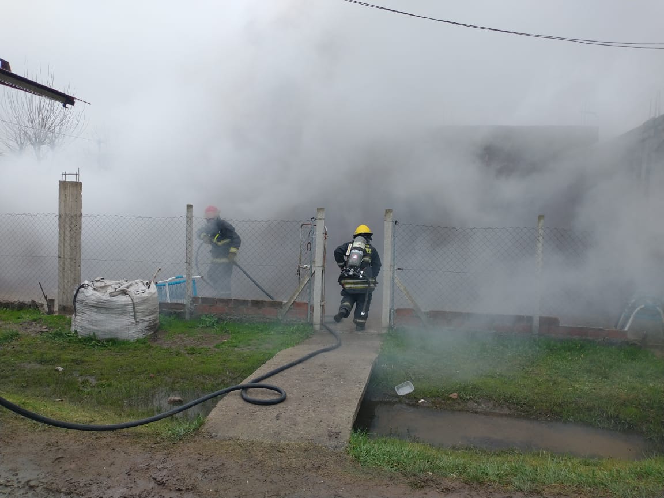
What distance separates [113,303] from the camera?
17.4ft

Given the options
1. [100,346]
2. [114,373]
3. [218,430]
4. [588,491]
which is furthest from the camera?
[100,346]

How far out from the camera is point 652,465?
9.20 ft

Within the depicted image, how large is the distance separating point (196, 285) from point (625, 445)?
5.63 m

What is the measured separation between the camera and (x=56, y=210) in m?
10.0

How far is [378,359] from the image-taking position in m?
4.72

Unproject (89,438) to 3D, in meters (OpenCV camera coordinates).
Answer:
(-1.50, 1.17, 3.02)

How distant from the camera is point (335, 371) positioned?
13.8ft

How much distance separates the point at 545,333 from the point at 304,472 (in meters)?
3.81

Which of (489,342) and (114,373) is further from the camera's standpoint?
(489,342)

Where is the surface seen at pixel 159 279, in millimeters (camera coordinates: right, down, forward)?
(-2826, 505, 8008)

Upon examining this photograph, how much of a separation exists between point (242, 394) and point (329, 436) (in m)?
0.84

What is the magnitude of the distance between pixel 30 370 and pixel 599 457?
185 inches

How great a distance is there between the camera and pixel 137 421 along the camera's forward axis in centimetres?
310

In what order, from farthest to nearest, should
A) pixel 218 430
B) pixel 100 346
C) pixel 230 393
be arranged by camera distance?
pixel 100 346 → pixel 230 393 → pixel 218 430

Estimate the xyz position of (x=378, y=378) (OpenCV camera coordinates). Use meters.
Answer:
(0.42, 1.17, 4.41)

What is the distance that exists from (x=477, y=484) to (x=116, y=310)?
4.18m

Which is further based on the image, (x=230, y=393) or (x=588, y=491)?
(x=230, y=393)

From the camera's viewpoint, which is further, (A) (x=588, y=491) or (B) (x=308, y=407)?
(B) (x=308, y=407)

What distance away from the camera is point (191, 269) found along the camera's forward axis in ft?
20.2

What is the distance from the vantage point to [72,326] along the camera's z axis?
5.52m

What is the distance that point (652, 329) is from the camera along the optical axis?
5352 mm

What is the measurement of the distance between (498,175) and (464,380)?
4.50m
